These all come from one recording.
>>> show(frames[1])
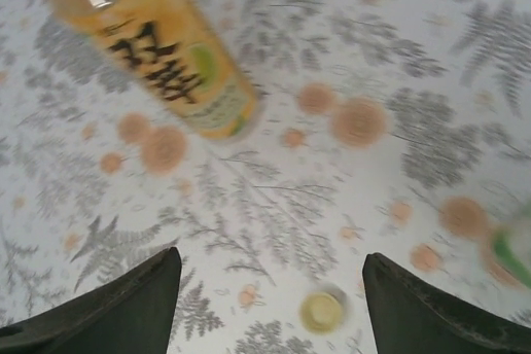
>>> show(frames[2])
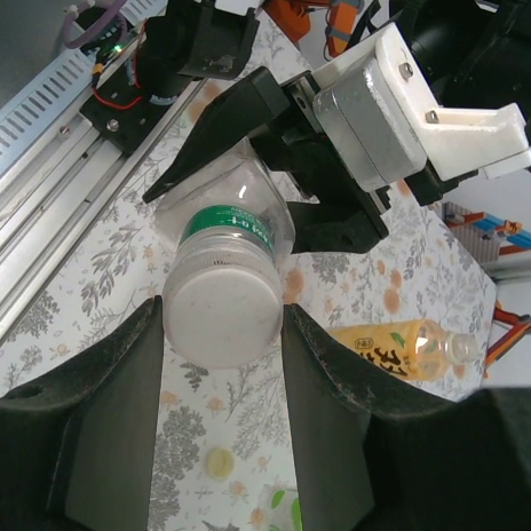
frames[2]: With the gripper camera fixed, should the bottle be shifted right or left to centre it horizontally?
left
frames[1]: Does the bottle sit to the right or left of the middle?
left
